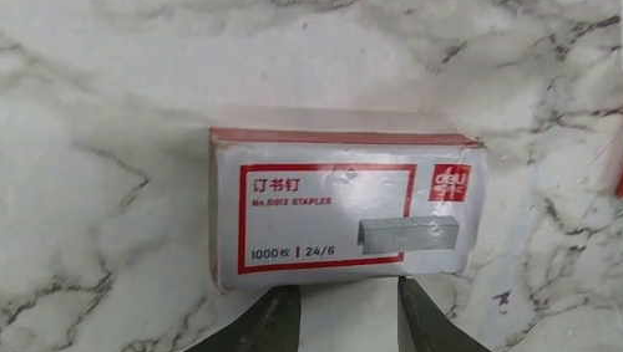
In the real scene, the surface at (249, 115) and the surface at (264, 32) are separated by 1.9 centimetres, point to point.
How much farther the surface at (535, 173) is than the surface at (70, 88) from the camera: 3.7 centimetres.
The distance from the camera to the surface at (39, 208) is 12.9 centimetres.
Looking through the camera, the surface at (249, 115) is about 13.4 centimetres away.
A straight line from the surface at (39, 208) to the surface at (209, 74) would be 4.9 centimetres long.
